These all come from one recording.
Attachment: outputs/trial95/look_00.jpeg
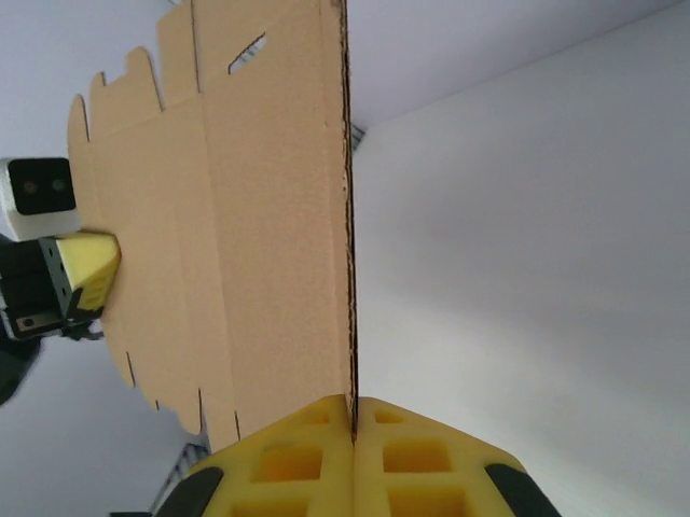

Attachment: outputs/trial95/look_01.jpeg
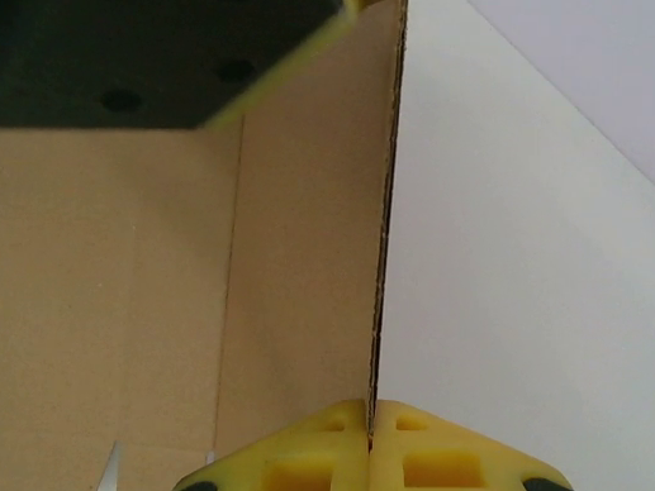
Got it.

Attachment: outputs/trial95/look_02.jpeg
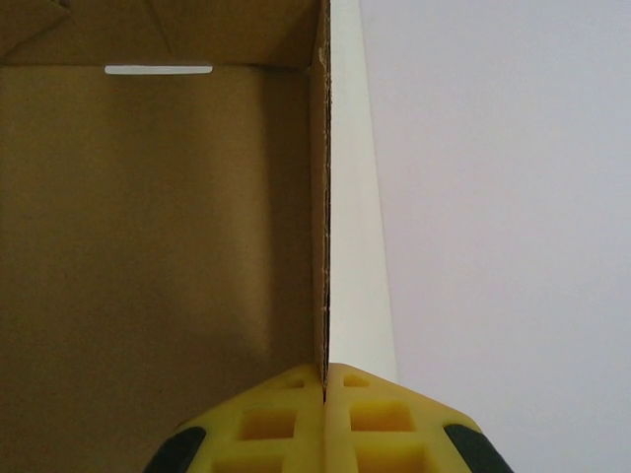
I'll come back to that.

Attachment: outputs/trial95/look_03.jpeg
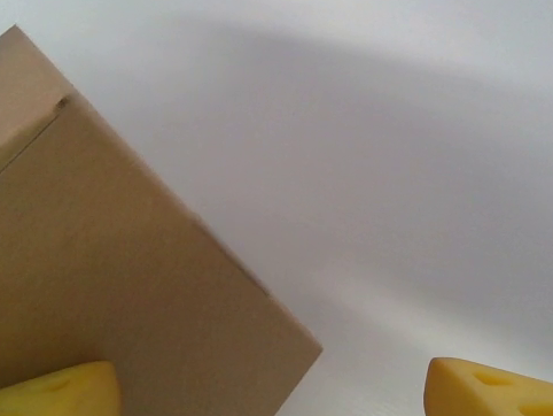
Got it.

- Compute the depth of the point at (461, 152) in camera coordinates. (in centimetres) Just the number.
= 24.2
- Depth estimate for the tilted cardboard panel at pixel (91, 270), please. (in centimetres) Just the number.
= 8.2
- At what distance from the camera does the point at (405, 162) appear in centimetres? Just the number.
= 24.8
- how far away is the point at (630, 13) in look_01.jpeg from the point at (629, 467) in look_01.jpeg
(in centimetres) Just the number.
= 34.3
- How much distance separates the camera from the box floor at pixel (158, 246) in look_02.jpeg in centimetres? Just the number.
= 12.9
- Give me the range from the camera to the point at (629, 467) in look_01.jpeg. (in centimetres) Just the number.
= 31.7
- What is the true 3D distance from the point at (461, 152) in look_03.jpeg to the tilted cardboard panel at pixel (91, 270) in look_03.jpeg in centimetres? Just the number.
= 21.2
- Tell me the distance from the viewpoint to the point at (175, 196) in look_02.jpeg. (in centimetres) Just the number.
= 13.1
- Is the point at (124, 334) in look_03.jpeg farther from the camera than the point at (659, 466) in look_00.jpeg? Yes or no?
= No.
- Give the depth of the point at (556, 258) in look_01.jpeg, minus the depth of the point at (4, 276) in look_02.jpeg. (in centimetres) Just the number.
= 24.7
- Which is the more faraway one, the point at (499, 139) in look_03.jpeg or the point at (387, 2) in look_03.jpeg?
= point at (387, 2) in look_03.jpeg
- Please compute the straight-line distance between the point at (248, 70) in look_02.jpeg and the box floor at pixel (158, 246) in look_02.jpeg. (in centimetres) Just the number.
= 6.9
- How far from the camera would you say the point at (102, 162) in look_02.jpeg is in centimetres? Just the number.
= 12.9
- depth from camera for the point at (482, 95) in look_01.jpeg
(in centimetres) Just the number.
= 41.4
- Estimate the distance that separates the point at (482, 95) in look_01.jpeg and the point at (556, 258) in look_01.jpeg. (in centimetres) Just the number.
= 15.3
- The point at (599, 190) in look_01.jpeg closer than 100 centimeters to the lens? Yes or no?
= Yes.
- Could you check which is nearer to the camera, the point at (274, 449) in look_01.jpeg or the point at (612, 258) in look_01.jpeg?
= point at (274, 449) in look_01.jpeg
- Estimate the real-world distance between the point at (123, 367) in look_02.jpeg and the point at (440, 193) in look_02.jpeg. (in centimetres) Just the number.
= 41.7
